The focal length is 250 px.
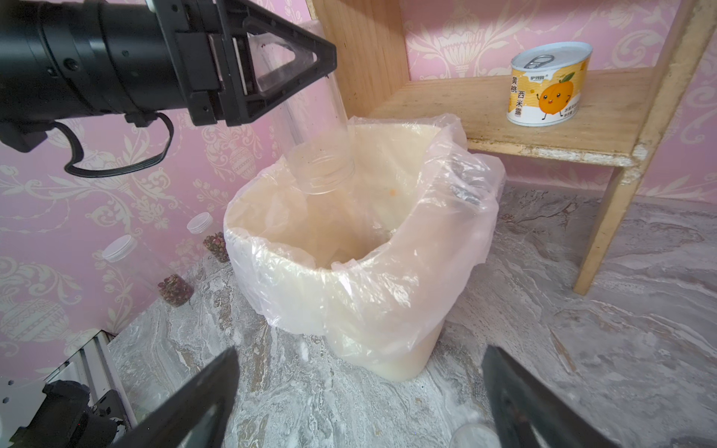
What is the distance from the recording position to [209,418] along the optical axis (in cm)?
8.1

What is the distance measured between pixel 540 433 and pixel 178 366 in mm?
600

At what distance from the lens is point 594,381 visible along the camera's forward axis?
0.294 metres

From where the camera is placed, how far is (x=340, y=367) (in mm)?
388

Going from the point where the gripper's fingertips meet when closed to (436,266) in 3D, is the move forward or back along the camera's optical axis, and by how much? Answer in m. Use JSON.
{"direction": "forward", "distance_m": 0.071}

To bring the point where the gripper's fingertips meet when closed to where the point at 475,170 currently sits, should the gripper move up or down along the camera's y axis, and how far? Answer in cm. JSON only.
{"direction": "up", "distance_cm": 8.8}

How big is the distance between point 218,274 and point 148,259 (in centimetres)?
20.7

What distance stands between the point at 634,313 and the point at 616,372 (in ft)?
0.282

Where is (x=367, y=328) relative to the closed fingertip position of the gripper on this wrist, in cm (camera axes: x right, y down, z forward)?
(0.5, 1.5, 6.7)

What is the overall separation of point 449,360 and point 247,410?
1.025 feet

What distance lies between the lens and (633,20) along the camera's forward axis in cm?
33.8

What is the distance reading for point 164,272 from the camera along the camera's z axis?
69.7cm

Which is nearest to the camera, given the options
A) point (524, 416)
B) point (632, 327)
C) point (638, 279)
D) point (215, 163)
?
point (524, 416)

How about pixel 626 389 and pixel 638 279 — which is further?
pixel 638 279

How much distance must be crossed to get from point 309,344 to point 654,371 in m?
0.447

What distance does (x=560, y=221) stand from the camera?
17.83 inches

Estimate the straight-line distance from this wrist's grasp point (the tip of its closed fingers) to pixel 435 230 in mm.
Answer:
103

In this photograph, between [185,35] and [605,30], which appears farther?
[605,30]

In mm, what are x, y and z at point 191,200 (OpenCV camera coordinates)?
(-477, -51, 716)

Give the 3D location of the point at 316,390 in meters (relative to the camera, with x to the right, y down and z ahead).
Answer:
(-0.064, 0.239, 0.376)

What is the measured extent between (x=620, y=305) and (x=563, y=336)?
89 millimetres

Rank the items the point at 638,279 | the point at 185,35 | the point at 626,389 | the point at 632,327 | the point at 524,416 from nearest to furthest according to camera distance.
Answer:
the point at 524,416 → the point at 185,35 → the point at 626,389 → the point at 632,327 → the point at 638,279

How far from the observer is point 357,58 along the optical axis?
43.7 cm

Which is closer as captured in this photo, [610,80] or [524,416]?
[524,416]

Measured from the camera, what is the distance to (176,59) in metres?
0.136

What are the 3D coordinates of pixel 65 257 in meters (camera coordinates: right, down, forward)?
(-0.637, 0.077, 0.544)

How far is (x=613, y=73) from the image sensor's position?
0.334 m
